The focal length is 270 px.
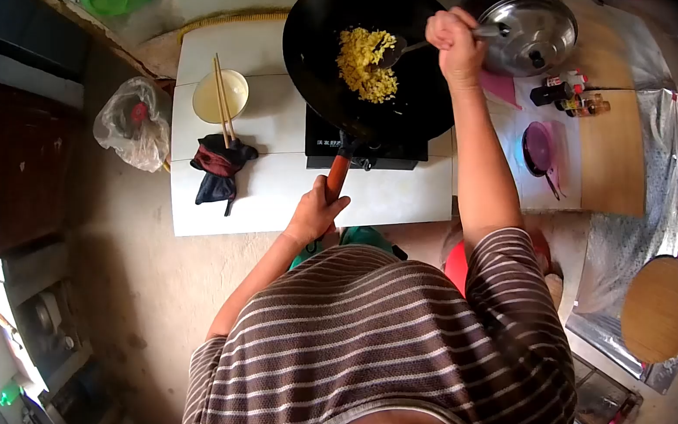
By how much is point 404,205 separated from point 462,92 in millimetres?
462

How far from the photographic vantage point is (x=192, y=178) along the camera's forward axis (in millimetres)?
610

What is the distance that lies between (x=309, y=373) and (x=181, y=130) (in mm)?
652

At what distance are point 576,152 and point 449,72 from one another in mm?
1095

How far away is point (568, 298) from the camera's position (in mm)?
997

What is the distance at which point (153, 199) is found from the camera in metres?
1.29

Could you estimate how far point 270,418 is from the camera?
0.17 metres

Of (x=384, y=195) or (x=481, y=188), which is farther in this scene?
(x=384, y=195)

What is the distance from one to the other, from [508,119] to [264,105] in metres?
0.76

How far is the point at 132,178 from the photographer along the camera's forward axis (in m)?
1.22

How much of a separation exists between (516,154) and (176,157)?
3.401 feet

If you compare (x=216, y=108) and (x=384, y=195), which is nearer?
(x=216, y=108)

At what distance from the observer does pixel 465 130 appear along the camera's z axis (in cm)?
31.8

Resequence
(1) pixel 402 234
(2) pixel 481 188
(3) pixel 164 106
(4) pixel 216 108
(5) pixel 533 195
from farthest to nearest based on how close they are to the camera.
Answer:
1. (1) pixel 402 234
2. (5) pixel 533 195
3. (3) pixel 164 106
4. (4) pixel 216 108
5. (2) pixel 481 188

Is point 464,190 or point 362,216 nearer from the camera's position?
point 464,190

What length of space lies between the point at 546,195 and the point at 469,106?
0.78 meters

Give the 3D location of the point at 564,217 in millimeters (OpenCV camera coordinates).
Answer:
(1227, 8, 1082)

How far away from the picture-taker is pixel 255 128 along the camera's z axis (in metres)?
0.64

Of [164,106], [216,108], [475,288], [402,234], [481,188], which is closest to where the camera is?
[475,288]

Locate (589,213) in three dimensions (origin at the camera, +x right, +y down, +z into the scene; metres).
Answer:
(1.268, -0.018, 0.912)

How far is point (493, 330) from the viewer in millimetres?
200

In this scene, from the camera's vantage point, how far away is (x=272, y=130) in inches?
25.93

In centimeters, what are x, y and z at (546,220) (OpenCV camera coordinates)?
(119.7, 3.3, 121.2)
